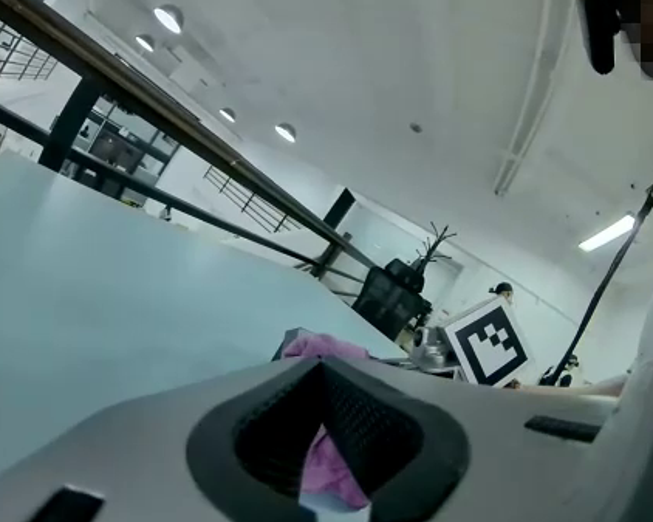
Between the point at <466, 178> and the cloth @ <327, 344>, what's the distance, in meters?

4.711 m.

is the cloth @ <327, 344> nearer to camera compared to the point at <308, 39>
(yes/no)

Yes.

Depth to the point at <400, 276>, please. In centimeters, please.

195.9 cm.

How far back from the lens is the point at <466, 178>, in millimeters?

3807 mm.

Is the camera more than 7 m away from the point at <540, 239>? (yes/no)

No.

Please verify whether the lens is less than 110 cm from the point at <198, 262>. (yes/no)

Yes.

